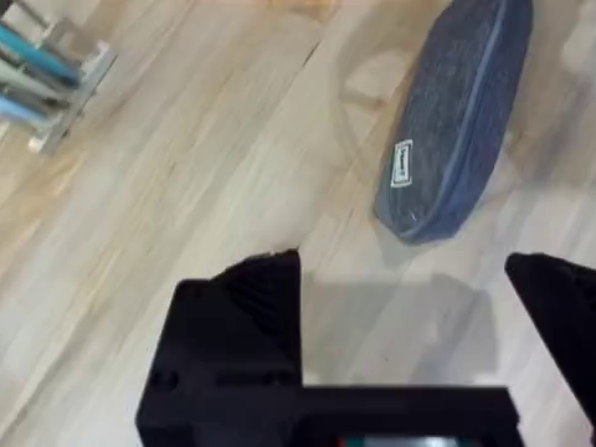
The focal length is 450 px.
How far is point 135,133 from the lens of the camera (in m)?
0.444

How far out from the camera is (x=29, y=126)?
43.3cm

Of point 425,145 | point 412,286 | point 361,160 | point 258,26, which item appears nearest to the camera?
point 425,145

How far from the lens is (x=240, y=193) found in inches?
16.60

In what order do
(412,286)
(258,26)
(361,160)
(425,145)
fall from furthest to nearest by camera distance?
(258,26) → (361,160) → (412,286) → (425,145)

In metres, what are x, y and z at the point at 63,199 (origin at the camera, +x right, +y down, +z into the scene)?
(-0.225, -0.023, 0.436)

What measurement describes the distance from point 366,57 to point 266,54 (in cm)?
9.9

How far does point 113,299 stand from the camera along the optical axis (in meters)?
0.411

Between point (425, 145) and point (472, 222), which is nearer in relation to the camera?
point (425, 145)

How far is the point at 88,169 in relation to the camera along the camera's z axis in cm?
44.0

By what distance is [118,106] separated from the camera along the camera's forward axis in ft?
1.482

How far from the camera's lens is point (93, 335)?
406 millimetres

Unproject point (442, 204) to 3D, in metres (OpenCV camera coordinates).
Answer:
(0.108, -0.014, 0.336)

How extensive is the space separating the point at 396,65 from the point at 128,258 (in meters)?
0.312

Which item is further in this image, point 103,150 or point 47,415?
point 103,150

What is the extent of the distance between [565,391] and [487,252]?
12.6 centimetres

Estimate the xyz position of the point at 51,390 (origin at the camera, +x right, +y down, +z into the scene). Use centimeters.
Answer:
(-21.8, 14.8, 40.0)

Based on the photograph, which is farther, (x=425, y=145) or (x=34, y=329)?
(x=34, y=329)

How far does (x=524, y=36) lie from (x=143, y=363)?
16.61 inches

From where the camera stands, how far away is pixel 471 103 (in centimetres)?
32.2

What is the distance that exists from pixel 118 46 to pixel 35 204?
0.587 feet

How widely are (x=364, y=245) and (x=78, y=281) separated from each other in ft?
0.865

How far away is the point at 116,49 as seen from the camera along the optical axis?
0.466m
